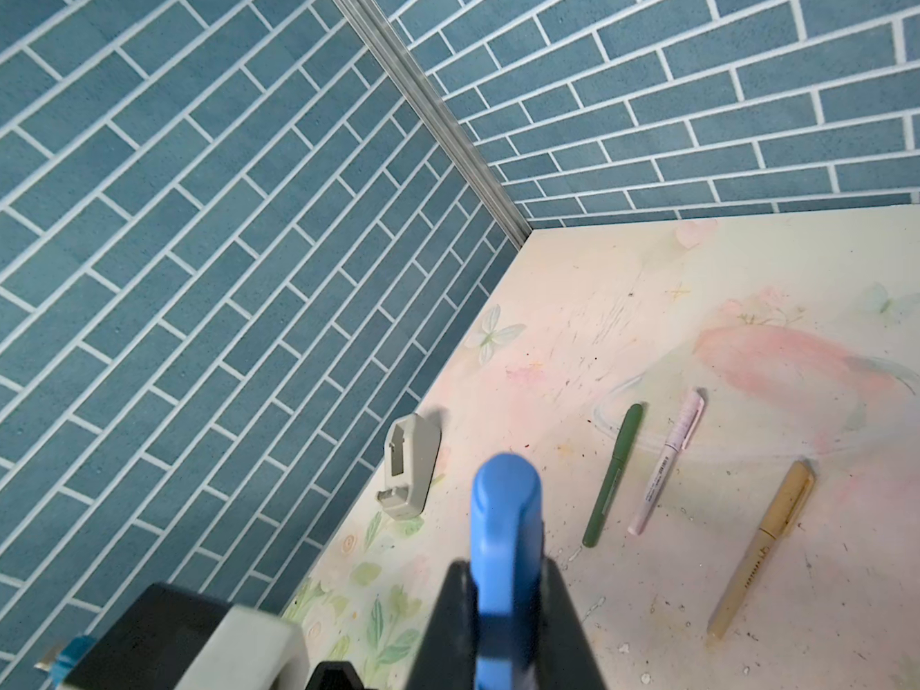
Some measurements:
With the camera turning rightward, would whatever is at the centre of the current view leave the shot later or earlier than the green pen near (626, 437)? Earlier
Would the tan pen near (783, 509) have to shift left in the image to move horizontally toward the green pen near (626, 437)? Yes
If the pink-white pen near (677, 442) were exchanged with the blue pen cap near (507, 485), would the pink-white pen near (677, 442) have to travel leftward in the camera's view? Yes
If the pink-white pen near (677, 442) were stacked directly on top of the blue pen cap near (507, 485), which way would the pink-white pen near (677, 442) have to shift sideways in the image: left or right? Left
